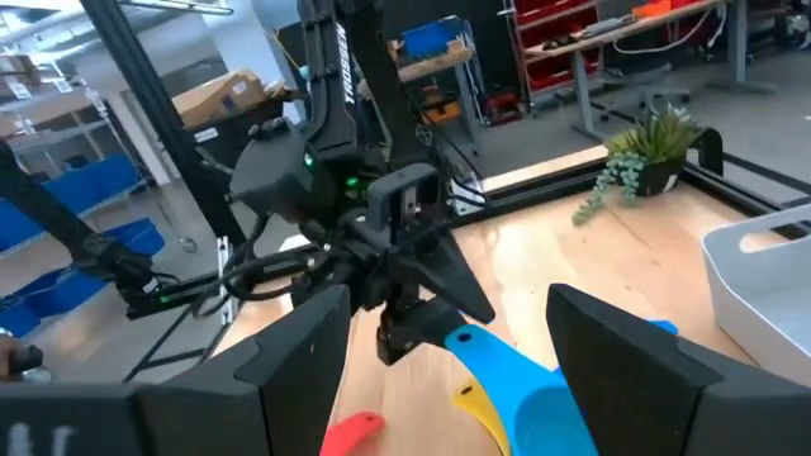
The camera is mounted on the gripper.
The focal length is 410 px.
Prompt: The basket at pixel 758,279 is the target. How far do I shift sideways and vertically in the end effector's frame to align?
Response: right 294 mm, then down 107 mm

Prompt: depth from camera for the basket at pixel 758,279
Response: approximately 352 mm

